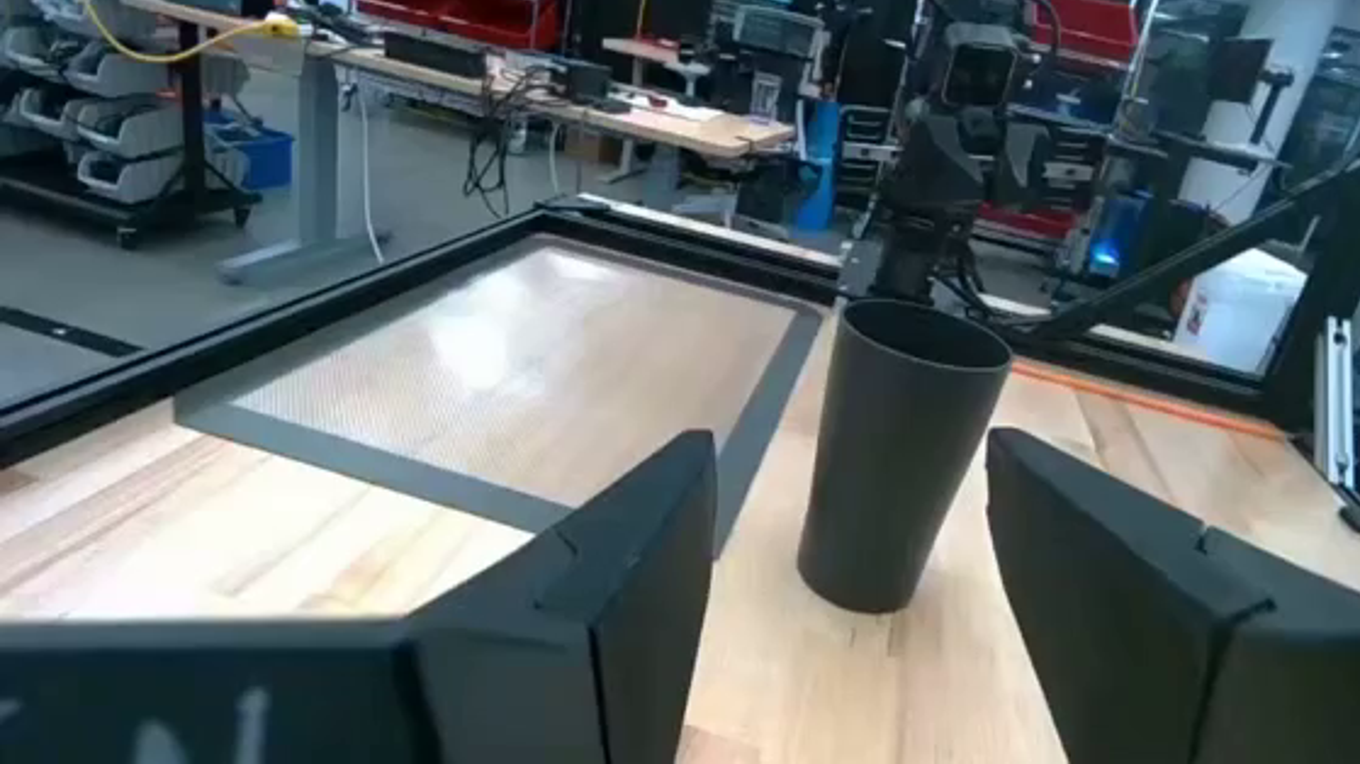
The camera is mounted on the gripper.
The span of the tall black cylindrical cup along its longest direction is 142 mm.
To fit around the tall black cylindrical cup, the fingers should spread 63 mm.
